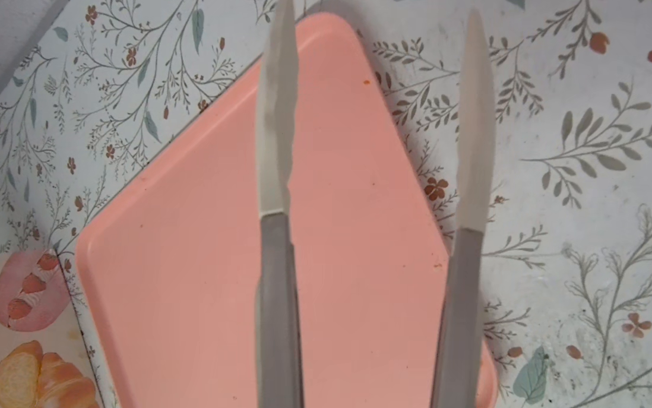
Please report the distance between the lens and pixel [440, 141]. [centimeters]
Close to 24.3 cm.
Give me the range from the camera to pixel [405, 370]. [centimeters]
It's about 25.2 cm away.
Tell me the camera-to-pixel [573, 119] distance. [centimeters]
20.4 cm.
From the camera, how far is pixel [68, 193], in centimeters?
Around 48.2 cm.
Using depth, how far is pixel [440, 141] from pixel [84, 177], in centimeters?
Around 39.5 cm.
